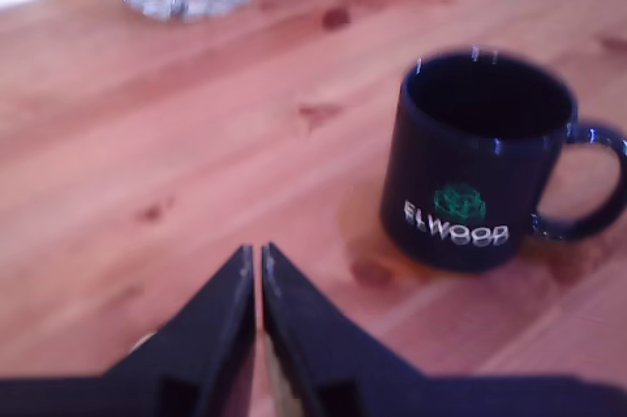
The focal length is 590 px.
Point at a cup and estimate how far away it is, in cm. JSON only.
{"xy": [476, 159], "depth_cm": 27.2}
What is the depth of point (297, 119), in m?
0.433
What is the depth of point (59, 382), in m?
0.055
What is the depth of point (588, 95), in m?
0.440
